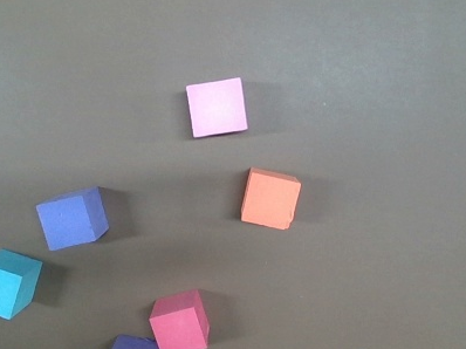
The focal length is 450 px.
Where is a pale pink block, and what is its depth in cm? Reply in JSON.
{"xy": [214, 101], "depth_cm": 51.6}
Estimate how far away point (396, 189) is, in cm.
59.0
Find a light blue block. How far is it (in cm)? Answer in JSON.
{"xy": [4, 281], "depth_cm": 55.5}
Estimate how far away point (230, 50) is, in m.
0.563
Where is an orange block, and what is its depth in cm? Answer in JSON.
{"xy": [272, 193], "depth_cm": 53.1}
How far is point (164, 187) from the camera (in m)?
0.594
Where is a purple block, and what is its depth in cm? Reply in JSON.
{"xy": [72, 218], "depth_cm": 54.1}
